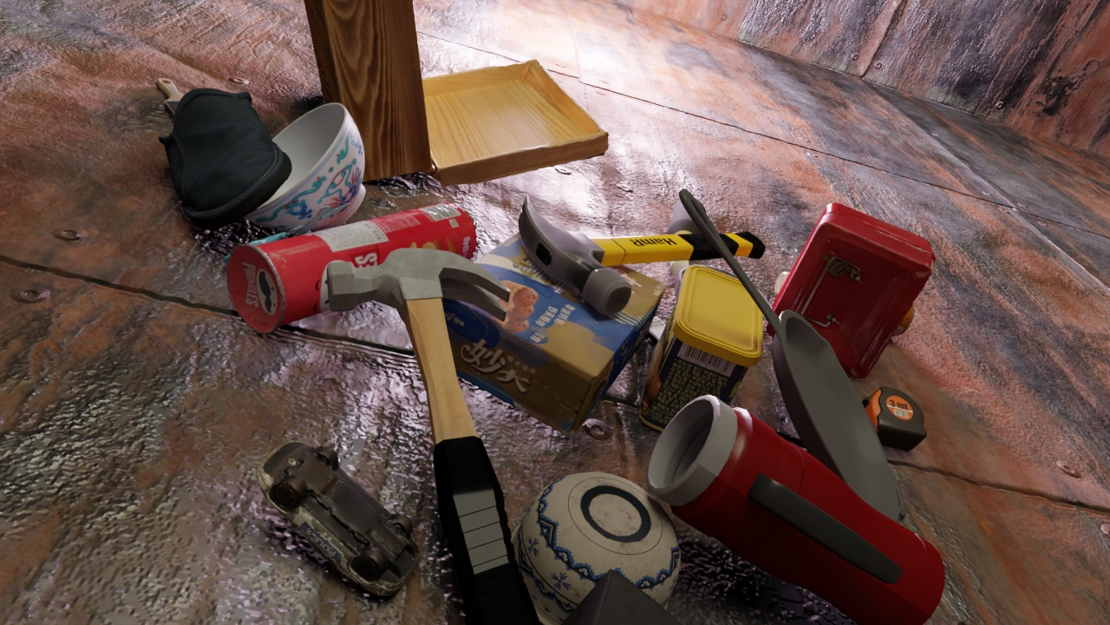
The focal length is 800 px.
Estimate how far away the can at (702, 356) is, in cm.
71.6
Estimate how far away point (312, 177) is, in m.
0.742
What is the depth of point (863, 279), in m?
0.830
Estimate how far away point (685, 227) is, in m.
0.977
